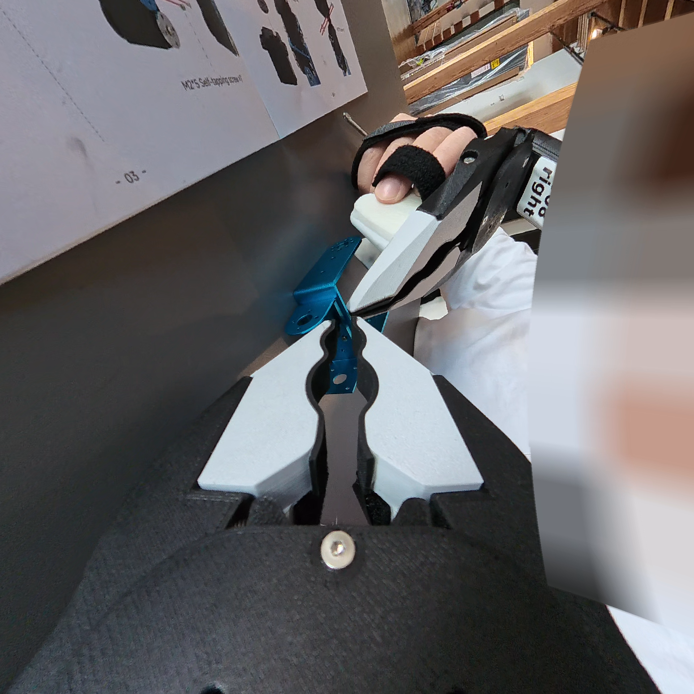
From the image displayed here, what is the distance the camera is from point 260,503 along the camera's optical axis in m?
0.060

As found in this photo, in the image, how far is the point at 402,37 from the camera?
4383 millimetres

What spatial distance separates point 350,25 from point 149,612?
0.411 m

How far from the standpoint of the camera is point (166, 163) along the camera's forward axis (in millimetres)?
91

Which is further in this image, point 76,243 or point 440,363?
point 440,363

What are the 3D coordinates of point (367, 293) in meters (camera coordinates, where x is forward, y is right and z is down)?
(0.153, 0.011, -0.028)

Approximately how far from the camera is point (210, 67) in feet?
0.348

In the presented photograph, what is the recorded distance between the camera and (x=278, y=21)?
0.166 metres

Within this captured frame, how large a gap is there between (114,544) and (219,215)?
0.110 m

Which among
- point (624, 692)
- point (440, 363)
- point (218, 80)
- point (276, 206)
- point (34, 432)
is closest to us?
point (624, 692)

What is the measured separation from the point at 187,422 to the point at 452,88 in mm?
6073

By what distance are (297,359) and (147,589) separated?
6.9 cm

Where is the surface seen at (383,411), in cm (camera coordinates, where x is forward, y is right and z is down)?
(8.2, 1.0, 1.8)

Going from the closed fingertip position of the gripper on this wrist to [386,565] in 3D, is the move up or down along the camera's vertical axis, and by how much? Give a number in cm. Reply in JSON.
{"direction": "down", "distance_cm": 5.0}

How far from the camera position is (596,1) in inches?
108.40

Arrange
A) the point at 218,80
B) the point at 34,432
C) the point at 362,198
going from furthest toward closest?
the point at 362,198
the point at 218,80
the point at 34,432

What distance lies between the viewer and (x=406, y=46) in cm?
444.4

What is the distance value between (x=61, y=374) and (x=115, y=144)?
0.063 metres

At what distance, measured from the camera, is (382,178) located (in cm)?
17.4

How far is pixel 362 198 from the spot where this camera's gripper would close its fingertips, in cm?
8.2

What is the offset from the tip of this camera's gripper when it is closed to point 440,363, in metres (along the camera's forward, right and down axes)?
(0.164, 0.102, 0.033)

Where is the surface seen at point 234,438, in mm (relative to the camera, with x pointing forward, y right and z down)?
(75, -29, 24)

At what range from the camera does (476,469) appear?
2.64 inches

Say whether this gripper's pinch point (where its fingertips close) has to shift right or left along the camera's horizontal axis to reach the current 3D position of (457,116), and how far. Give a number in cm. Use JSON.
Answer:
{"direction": "right", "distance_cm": 7.0}

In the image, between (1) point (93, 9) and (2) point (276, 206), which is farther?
(2) point (276, 206)

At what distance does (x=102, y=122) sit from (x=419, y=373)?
11.4 cm

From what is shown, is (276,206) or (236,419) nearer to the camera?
(236,419)
